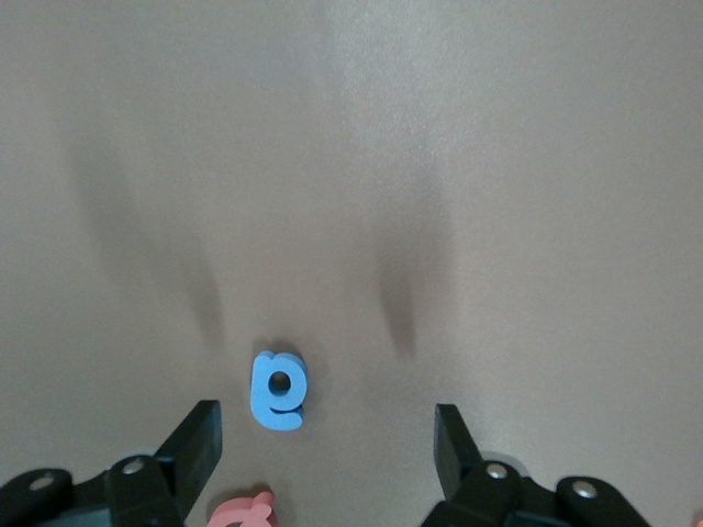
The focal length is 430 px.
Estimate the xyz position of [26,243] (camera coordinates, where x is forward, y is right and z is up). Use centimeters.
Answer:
(18.6, -14.5, 1.1)

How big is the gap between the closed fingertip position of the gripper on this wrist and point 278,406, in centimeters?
3.1

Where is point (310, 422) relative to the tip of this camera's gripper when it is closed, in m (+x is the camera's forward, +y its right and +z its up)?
(0.029, -0.010, -0.008)

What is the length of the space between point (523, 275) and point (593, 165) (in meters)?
0.05

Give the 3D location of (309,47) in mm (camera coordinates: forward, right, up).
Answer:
(171, -18, 89)

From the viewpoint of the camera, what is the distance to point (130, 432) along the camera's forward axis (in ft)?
0.65

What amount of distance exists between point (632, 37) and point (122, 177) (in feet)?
0.70

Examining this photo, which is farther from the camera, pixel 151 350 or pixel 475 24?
pixel 151 350

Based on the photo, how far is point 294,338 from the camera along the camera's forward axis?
0.19 meters

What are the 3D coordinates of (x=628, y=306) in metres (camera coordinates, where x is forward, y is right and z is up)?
(0.180, 0.117, -0.017)

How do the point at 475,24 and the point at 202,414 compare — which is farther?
the point at 475,24

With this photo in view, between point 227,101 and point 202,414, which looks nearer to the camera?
point 202,414

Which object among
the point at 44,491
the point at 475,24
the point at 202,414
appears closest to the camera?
the point at 44,491

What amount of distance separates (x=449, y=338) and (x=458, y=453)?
0.232 feet

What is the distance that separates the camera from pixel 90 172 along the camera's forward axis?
18.1 centimetres

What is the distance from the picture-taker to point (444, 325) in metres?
0.18

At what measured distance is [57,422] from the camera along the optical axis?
0.646 ft

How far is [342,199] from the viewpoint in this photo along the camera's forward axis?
179 mm

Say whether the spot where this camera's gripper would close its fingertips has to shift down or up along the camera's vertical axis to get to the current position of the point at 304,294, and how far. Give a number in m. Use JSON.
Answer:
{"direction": "up", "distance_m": 0.051}

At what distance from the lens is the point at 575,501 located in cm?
9.6

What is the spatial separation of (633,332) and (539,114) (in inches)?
3.98

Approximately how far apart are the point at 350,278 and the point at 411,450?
0.275 ft

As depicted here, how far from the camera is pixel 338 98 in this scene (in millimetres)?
173

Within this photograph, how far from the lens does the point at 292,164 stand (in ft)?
0.58

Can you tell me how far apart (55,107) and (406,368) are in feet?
0.61

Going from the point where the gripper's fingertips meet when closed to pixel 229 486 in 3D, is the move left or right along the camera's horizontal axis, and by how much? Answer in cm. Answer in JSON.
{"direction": "left", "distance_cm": 4.9}

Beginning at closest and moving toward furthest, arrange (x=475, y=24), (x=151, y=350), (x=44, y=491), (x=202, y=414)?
(x=44, y=491), (x=202, y=414), (x=475, y=24), (x=151, y=350)
